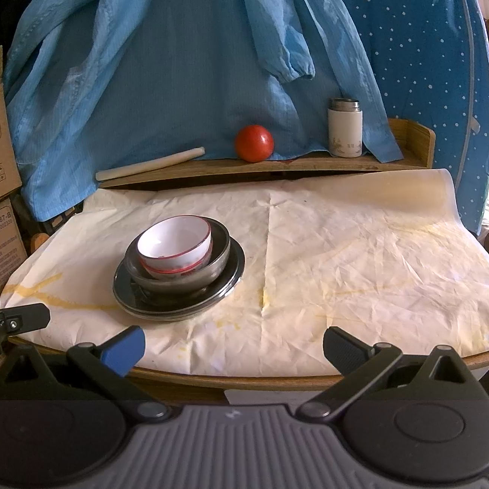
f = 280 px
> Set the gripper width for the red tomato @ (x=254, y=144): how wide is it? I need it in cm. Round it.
7 centimetres
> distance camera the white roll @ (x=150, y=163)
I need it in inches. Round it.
21 inches
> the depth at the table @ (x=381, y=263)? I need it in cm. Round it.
33 centimetres
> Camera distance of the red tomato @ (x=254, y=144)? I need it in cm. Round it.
46 centimetres
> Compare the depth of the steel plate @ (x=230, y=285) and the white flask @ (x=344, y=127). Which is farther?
The white flask
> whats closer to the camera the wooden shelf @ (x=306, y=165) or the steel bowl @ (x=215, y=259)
The steel bowl
